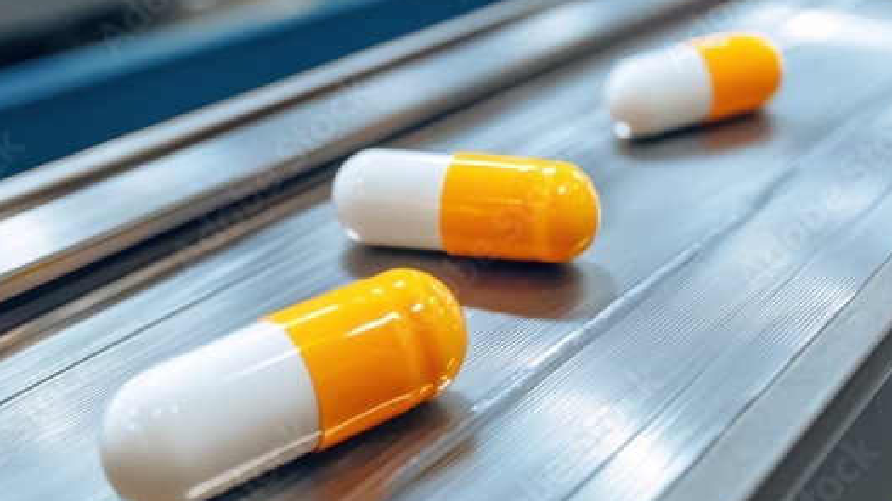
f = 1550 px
What's the capsule @ (281, 389)'s width?
0.7 centimeters
What's the camera depth reading for the capsule @ (281, 389)?
1: 4.6 centimeters
2: 20.6 centimeters
3: 12.5 centimeters
4: 7.5 centimeters
4: 7.5 centimeters
Need the capsule @ (281, 389)'s length.
1: 0.9 centimeters
2: 1.9 centimeters
3: 0.5 centimeters
4: 3.8 centimeters
2: 1.9 centimeters
